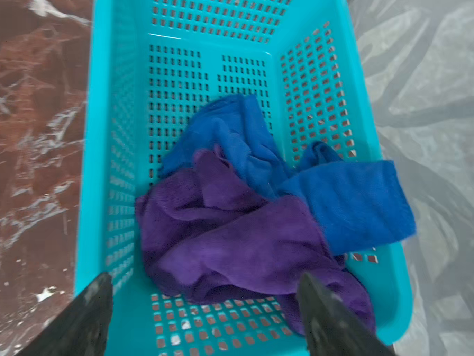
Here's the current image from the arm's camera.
Is the crumpled purple towel seen at 231,239 sitting left or right of the fingertips? Tell me briefly.
Easy: right.
Is the teal basket seen at 109,121 sitting left or right of the fingertips? Tell me briefly.
Easy: left.
Is the blue towel seen at 346,206 sitting left or right of the fingertips? Tell me briefly.
Easy: right.
Estimate how far from the lens the crumpled purple towel seen at 231,239 is. Tell me briefly.
It's about 19.1 centimeters away.
How far forward is the teal basket seen at 109,121, measured from the fingertips along where the gripper points? Tell me briefly.
Around 9.6 centimeters forward.
